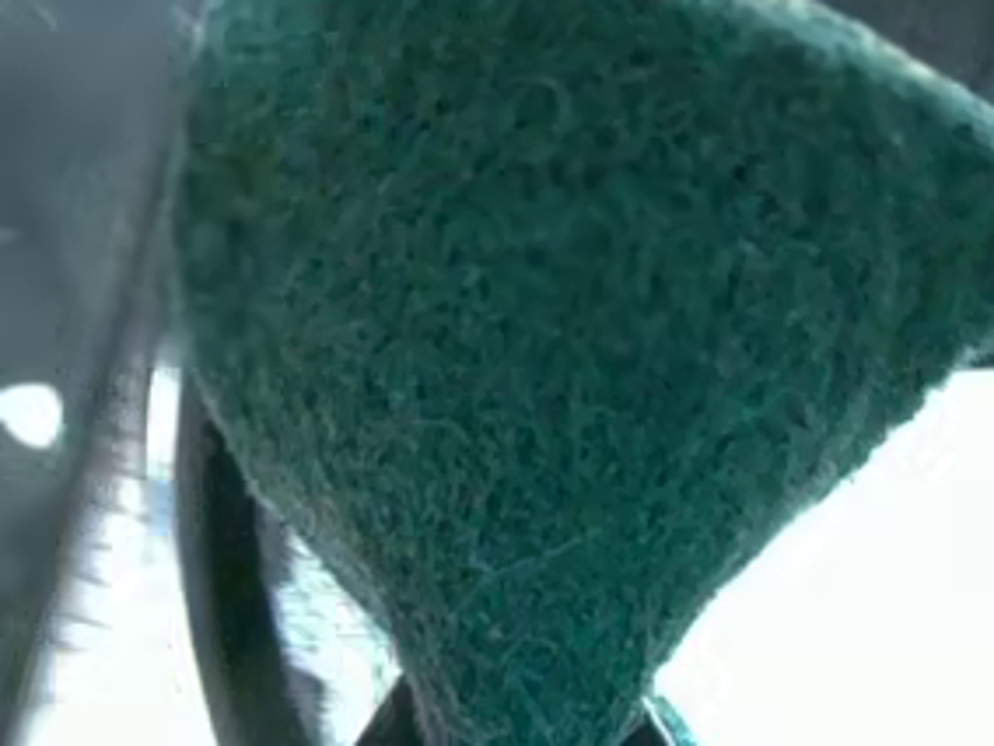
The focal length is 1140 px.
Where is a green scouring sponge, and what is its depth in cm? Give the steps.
Location: (610, 232)
Opposite edges: (197, 70), (757, 551)
Size in pixels = √((757 - 197)² + (551 - 70)²) = 738 px
Physical size ≈ 5.0 cm
Distance from the camera = focal length · physical size / size in pixels = 1140 · 5.0 / 738 = 7.7 cm
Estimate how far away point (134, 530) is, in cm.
19.5
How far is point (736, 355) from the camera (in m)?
0.072
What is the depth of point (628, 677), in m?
0.074
